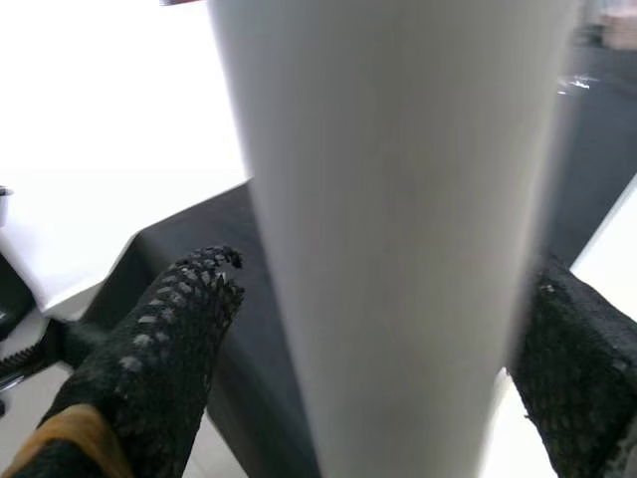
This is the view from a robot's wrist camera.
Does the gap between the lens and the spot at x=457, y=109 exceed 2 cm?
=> yes
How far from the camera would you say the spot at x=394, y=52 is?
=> The range from the camera to the spot at x=394, y=52 is 3.9 cm.
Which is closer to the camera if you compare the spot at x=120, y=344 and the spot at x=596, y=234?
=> In the comparison between the spot at x=120, y=344 and the spot at x=596, y=234, the closer to the camera is the spot at x=120, y=344.
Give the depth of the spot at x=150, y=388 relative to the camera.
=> The range from the camera to the spot at x=150, y=388 is 5.8 cm.
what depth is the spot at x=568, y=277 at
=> Looking through the camera, the spot at x=568, y=277 is about 6.8 cm away.
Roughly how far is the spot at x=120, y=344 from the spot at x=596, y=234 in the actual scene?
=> Straight-line distance, the spot at x=120, y=344 to the spot at x=596, y=234: 36.6 cm.
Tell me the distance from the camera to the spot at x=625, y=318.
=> Measured from the camera, the spot at x=625, y=318 is 6.3 cm away.
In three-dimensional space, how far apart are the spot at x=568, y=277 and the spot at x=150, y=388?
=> From the spot at x=568, y=277 to the spot at x=150, y=388 it is 6.9 cm.
